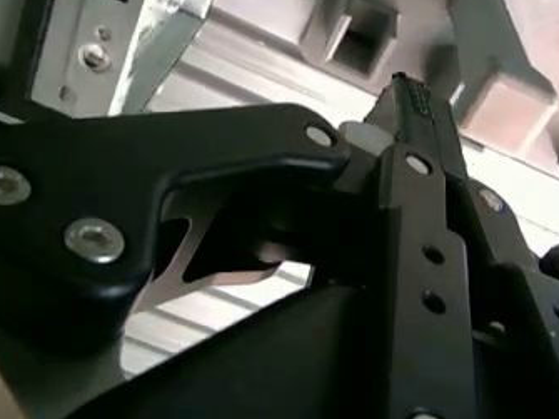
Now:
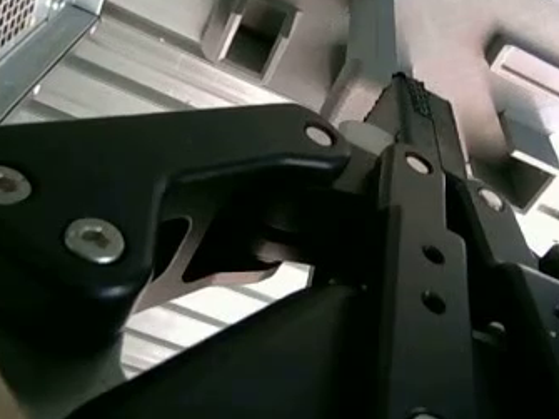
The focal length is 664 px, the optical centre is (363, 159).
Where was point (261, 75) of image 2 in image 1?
[366, 77]
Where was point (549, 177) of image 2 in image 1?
out of view
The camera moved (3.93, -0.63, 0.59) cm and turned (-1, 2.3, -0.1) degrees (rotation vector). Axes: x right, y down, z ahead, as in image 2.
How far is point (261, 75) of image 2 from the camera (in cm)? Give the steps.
Match in image 1: (366, 77)
Lens distortion: small
Corrected for the turn = (366, 77) rotated by (1, -2.3, 0.1) degrees = (339, 65)
Disparity in x = 339 - 261 = 78 px
Pixels from centre = 339 - 363 = -24 px
Depth = (focal length × move right - pixels from centre × move ahead) / disparity = (664 × 3.93 - (-24) × 0.59) / 78 = (2609.52 - (-14.16)) / 78 = 2623.68 / 78 = 33.6 cm
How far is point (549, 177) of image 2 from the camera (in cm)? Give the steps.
Match in image 1: out of view, so can't triangulate
Depth ≈ 36.4 cm
